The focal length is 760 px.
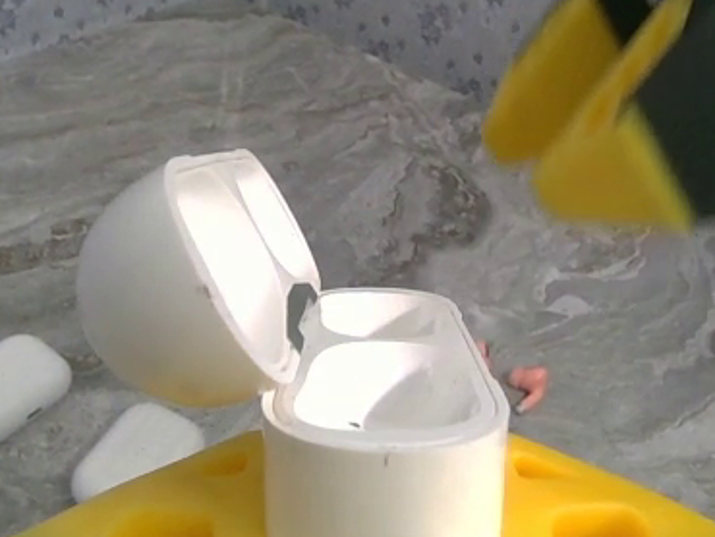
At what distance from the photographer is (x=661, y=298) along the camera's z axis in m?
0.548

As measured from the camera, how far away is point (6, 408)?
1.191 feet

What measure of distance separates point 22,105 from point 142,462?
36.3 cm

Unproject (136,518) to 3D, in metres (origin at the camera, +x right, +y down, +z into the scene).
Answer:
(-0.020, 0.023, 0.071)

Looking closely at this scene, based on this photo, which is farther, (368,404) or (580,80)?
(580,80)

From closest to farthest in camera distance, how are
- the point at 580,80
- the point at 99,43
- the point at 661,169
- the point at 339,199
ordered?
the point at 661,169
the point at 580,80
the point at 339,199
the point at 99,43

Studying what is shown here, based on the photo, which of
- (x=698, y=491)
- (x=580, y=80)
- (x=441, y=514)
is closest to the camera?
(x=441, y=514)

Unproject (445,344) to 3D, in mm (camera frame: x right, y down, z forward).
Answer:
(9, 8, 81)

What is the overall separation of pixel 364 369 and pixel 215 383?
0.59 inches

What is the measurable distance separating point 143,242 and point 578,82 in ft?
0.714

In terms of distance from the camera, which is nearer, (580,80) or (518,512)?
(518,512)

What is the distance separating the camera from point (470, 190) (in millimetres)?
612

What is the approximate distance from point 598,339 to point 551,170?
0.336m

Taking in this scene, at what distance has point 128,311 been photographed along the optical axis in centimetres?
6.4

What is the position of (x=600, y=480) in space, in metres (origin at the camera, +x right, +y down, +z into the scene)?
(0.024, 0.021, 0.077)

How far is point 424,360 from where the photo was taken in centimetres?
7.7

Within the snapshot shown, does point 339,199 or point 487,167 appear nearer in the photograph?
point 339,199

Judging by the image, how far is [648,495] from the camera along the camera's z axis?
7.4 cm

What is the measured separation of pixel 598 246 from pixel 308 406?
21.68 inches

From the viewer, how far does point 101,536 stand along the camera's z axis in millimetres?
68

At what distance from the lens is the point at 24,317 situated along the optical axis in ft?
1.408

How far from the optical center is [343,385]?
72 mm

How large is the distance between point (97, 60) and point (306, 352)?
661 millimetres
